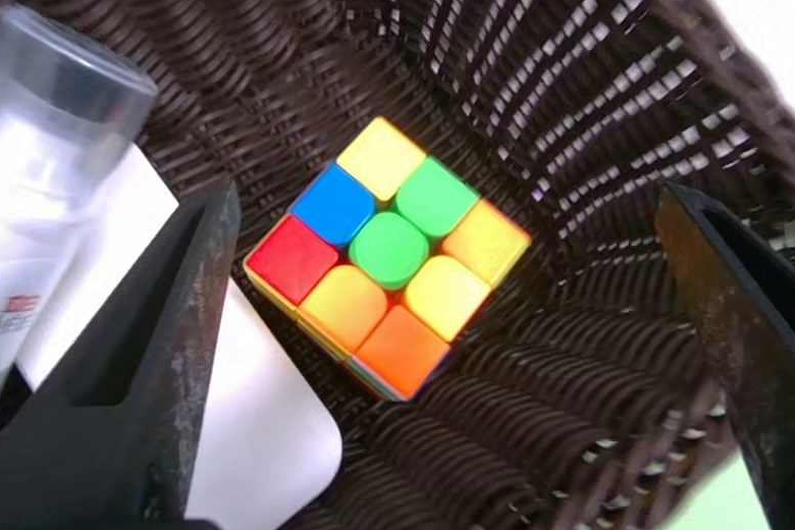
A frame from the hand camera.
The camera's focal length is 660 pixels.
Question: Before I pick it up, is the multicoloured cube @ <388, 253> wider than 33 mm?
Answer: Yes.

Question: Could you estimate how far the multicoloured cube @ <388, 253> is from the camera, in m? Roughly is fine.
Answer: 0.17 m.

